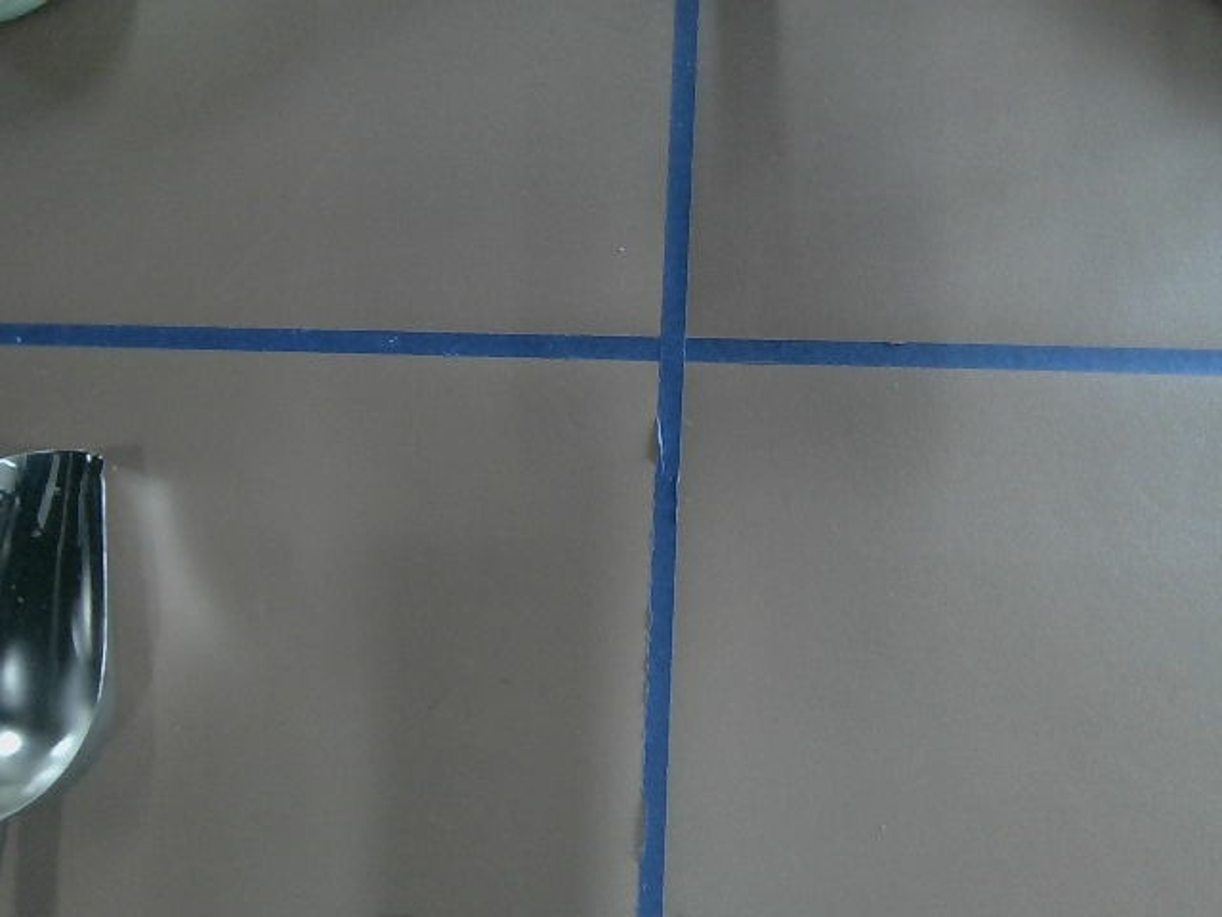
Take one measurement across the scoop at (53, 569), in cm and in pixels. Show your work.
True size ≈ 13.9 cm
Endpoints: (53, 451), (53, 788)
Size in pixels = 788 − 451 = 337 px
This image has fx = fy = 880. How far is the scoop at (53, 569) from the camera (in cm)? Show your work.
Distance = focal length × true size / size in pixels = 880 × 13.9 / 337 = 36.3 cm
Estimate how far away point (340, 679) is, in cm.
36.8
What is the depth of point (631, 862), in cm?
35.3
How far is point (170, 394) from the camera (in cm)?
38.2
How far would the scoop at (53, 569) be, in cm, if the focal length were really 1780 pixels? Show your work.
Distance = focal length × true size / size in pixels = 1780 × 13.9 / 337 = 73.4 cm
